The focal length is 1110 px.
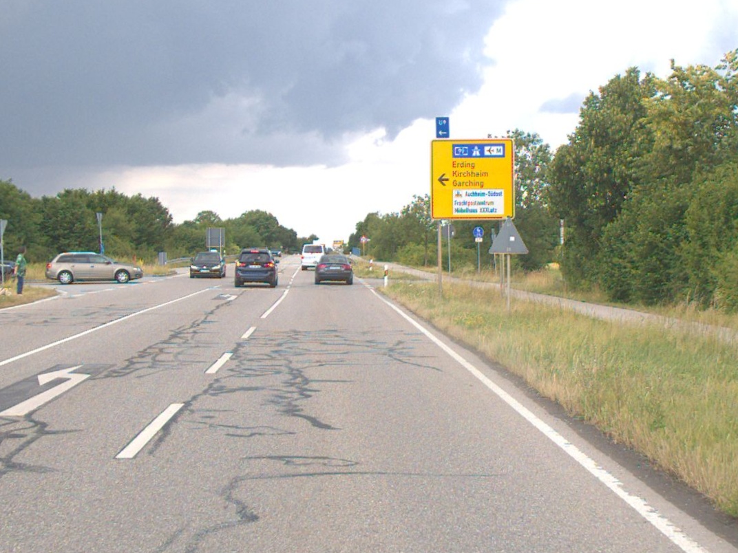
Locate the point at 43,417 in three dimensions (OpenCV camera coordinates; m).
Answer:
(-2.95, 1.22, 10.10)

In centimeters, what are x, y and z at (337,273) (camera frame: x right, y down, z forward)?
(-149, -14, 5244)

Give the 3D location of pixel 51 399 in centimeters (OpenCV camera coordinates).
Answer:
(-325, 121, 1137)

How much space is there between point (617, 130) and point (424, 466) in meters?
36.0

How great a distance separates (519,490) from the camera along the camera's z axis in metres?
7.31

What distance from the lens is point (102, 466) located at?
790 cm

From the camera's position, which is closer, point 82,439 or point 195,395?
point 82,439

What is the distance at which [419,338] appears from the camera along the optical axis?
64.9ft

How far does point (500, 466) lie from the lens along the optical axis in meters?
8.08

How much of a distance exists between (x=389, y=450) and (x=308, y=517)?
2118 millimetres

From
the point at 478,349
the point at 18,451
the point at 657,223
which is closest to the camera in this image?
the point at 18,451

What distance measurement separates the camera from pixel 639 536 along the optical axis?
615cm

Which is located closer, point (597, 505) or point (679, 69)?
point (597, 505)

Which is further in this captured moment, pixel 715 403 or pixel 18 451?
pixel 715 403

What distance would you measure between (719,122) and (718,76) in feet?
4.86

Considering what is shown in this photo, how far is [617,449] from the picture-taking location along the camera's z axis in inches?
344

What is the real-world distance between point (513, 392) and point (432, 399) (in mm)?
1077

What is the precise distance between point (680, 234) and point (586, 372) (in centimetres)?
2147

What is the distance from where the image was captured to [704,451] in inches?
296

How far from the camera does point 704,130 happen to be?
114ft

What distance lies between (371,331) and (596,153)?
22.2 meters

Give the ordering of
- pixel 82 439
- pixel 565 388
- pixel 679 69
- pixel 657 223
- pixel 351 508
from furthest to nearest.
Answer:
pixel 679 69 > pixel 657 223 > pixel 565 388 > pixel 82 439 > pixel 351 508

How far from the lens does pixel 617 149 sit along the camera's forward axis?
4217 cm
